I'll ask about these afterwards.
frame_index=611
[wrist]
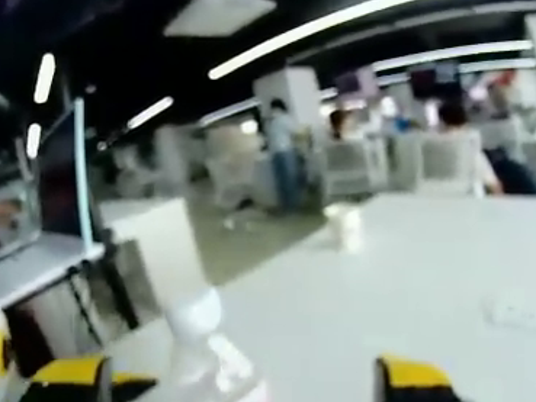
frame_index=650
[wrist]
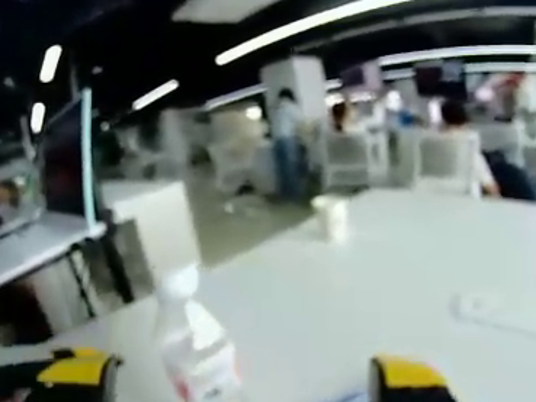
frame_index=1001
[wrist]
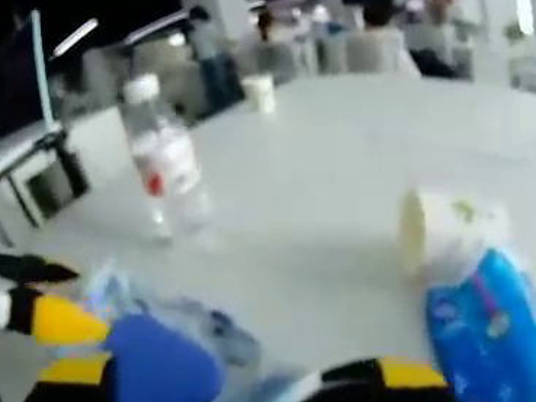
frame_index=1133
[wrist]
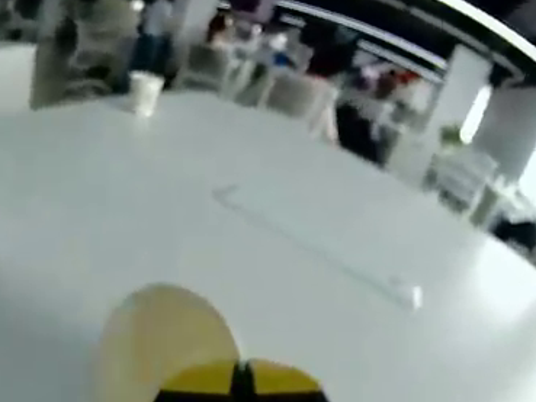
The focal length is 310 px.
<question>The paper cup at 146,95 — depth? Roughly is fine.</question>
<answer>59 centimetres</answer>
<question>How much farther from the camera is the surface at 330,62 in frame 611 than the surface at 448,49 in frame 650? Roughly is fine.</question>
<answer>87 centimetres</answer>
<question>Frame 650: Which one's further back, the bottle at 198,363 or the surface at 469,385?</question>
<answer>the surface at 469,385</answer>
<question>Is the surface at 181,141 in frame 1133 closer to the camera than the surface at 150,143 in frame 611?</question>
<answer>yes</answer>
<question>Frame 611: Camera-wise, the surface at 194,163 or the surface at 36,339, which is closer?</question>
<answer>the surface at 36,339</answer>
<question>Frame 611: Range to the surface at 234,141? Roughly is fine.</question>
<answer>415 centimetres</answer>
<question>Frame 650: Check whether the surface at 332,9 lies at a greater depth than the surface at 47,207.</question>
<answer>yes</answer>
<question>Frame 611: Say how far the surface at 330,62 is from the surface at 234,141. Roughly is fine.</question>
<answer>208 centimetres</answer>
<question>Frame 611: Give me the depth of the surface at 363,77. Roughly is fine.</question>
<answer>300 centimetres</answer>
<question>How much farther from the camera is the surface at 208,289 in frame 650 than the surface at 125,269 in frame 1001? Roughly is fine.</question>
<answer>23 centimetres</answer>
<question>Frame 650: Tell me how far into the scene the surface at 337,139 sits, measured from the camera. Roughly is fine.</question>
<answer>279 centimetres</answer>
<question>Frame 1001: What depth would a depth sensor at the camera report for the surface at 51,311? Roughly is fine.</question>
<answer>13 centimetres</answer>
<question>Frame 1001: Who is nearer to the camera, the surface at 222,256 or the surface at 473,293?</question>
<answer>the surface at 473,293</answer>
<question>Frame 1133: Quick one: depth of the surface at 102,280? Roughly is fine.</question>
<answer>22 centimetres</answer>
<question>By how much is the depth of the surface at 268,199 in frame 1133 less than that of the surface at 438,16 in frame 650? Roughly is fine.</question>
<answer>296 centimetres</answer>
